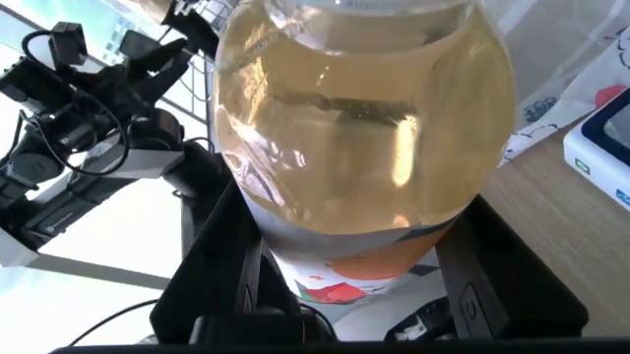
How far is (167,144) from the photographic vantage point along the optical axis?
1.577 ft

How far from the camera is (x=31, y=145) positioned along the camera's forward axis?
1.338 feet

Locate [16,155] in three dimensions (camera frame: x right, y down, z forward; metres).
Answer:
(-0.381, -0.027, 0.409)

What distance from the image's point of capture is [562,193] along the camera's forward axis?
345 mm

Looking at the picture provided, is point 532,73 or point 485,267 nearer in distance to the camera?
point 485,267

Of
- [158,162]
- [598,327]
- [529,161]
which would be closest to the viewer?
[598,327]

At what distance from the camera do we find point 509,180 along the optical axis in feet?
1.270

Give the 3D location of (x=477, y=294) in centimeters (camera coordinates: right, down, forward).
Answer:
(4.0, 2.9, 7.9)

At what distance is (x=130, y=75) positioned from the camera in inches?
17.51

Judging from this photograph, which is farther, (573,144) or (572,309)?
(573,144)

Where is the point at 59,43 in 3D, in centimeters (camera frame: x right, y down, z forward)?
(-30.3, -15.9, 38.0)

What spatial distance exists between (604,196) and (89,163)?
24.18 inches

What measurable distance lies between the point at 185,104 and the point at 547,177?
298.1 cm

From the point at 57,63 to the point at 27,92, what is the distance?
0.160 feet

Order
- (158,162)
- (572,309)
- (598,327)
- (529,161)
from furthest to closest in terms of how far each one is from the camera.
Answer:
(158,162), (529,161), (598,327), (572,309)

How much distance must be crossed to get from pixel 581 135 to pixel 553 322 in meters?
0.320

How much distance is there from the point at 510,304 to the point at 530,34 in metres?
0.487

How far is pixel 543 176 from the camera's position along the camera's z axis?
1.194ft

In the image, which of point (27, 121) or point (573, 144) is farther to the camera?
point (27, 121)

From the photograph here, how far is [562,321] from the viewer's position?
6.4cm

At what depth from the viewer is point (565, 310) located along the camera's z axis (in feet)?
0.217

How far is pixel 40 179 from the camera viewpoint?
0.425m

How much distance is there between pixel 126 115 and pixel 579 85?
1.737 feet
